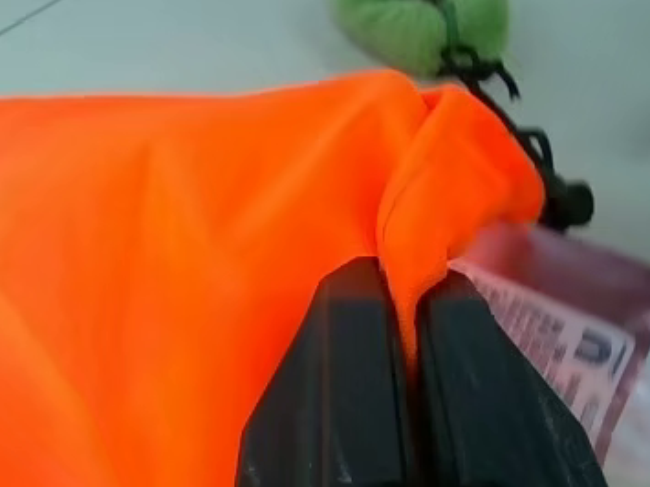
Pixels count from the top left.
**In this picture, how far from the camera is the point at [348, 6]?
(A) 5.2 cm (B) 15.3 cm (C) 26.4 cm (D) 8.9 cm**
(C) 26.4 cm

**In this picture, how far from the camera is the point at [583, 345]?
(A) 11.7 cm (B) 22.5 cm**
(A) 11.7 cm

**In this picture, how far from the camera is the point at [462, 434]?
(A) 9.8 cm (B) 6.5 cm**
(B) 6.5 cm

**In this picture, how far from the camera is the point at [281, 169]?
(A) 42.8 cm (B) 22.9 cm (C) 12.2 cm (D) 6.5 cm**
(C) 12.2 cm

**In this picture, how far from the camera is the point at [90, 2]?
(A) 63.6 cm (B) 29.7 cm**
(B) 29.7 cm

